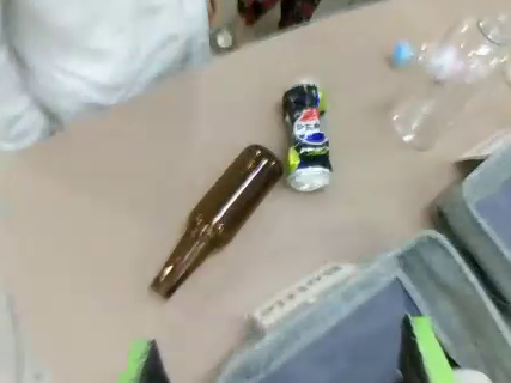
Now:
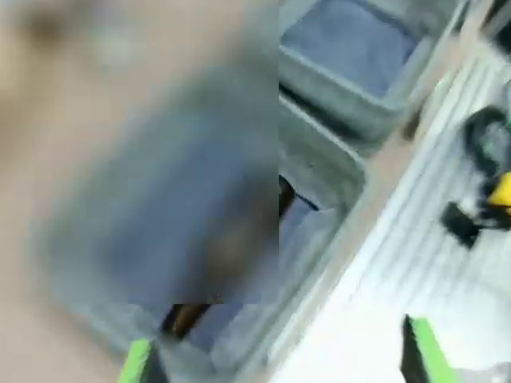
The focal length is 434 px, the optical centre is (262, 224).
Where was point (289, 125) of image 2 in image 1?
[471, 312]
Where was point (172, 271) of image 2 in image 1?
out of view
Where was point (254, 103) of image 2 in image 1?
[448, 283]
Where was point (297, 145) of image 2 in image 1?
[469, 328]
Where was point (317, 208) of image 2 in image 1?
out of view
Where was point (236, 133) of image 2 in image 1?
[418, 298]
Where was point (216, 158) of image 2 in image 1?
[394, 317]
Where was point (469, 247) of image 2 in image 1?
out of view
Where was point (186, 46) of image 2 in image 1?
[391, 187]
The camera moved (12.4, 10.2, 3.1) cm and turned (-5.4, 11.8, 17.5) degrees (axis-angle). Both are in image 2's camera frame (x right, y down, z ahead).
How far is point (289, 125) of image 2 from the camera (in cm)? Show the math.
Same point in image 1: (471, 312)
Lens distortion: too large to triangulate
Depth ≈ 46.0 cm
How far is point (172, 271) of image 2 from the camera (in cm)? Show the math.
Same point in image 1: out of view, so can't triangulate
Depth ≈ 44.0 cm
